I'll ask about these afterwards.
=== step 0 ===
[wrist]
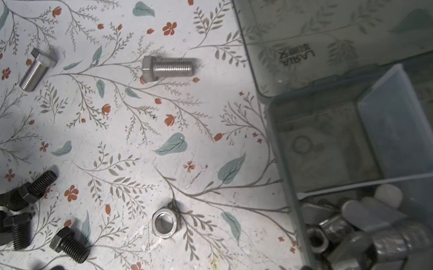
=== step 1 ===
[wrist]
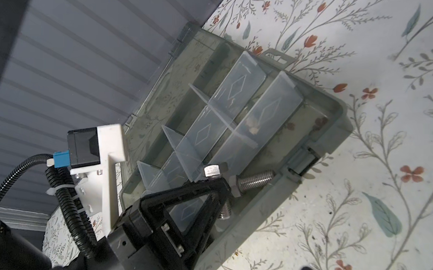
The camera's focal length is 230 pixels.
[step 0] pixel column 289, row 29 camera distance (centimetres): 23.7
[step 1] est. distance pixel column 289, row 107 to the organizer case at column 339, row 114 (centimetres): 7.2
